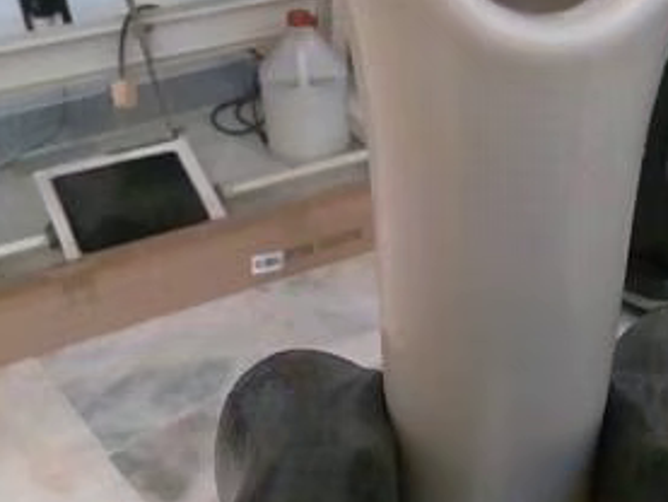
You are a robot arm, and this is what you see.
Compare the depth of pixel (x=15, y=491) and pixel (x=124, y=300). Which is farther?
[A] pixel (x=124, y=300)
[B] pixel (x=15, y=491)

[A] pixel (x=124, y=300)

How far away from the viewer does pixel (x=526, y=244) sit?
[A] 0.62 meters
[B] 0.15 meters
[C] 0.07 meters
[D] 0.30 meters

[C] 0.07 meters

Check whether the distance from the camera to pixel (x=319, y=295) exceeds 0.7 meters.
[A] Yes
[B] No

[A] Yes

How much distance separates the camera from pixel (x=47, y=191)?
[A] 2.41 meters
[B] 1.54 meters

[B] 1.54 meters

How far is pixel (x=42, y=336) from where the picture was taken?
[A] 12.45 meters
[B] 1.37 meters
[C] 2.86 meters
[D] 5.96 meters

[B] 1.37 meters

